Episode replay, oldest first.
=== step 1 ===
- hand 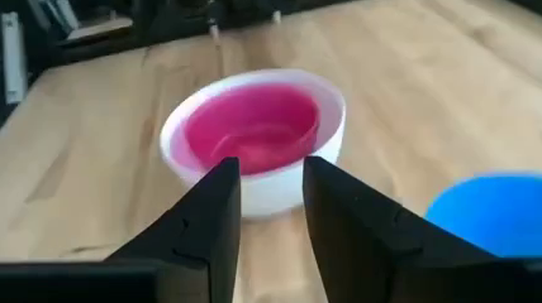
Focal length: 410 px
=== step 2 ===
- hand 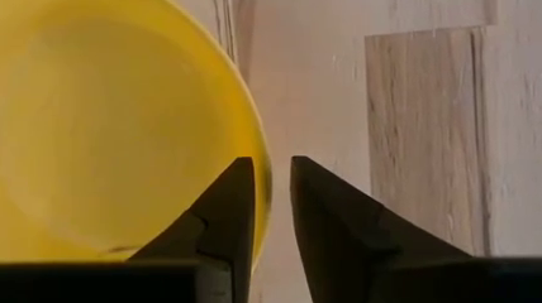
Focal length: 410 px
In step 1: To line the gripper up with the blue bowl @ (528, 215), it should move 18 centimeters to the right and 11 centimeters down.
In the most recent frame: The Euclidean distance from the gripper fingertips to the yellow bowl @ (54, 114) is 9 centimeters.
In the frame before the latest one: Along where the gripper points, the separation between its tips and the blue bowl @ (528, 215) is 13 centimeters.
